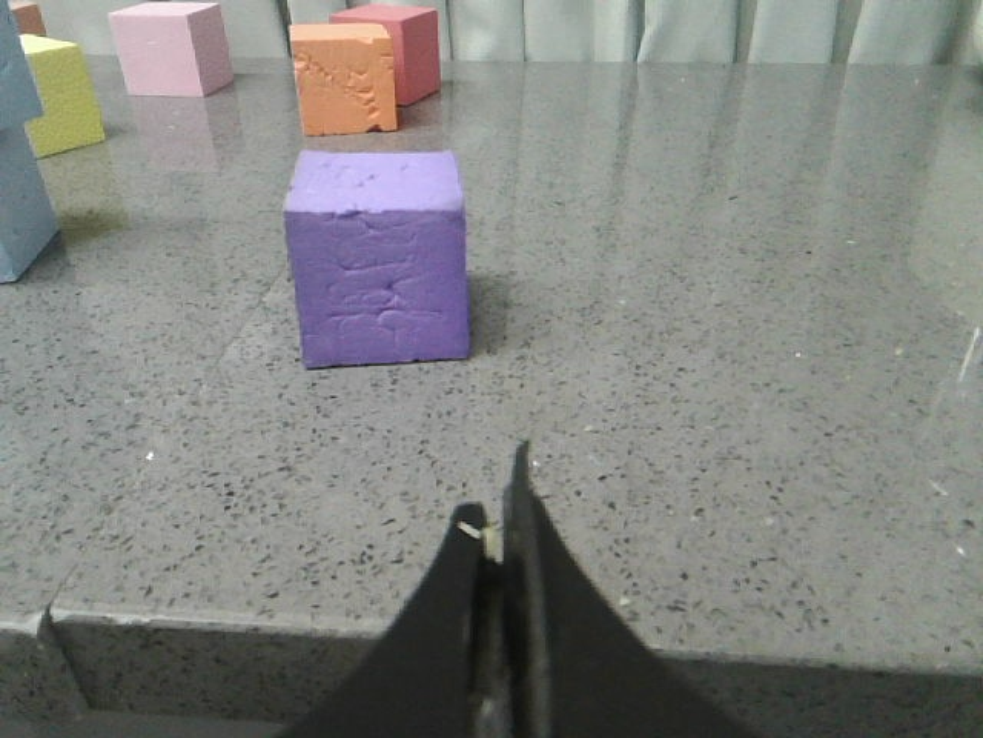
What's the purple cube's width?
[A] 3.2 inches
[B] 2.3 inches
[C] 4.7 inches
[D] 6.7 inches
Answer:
[B]
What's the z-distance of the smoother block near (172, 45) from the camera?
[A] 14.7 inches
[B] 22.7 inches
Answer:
[B]
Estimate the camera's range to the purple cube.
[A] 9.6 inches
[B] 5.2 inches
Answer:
[A]
